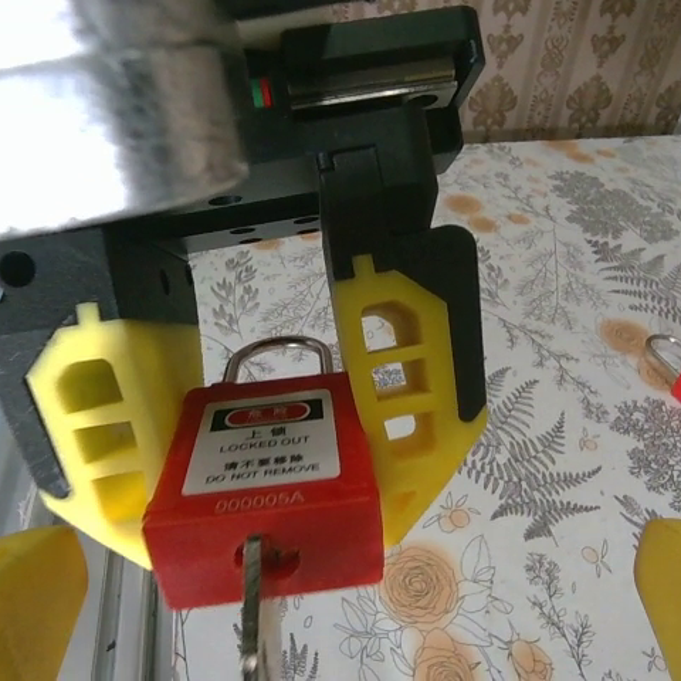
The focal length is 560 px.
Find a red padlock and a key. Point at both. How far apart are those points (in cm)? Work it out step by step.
Red padlock: pixel (268, 490), depth ≈ 9.1 cm
Key: pixel (253, 612), depth ≈ 8.0 cm
Offset across the image ≈ 1.5 cm
Depth offset = 9.1 − 8.0 = 1.1 cm
Straight-line distance = √(offset across the image² + depth offset²) = √(1.5² + 1.1²) = 1.9 cm
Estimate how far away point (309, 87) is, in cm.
9.5
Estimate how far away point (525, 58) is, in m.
0.70
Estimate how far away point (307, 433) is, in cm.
10.5
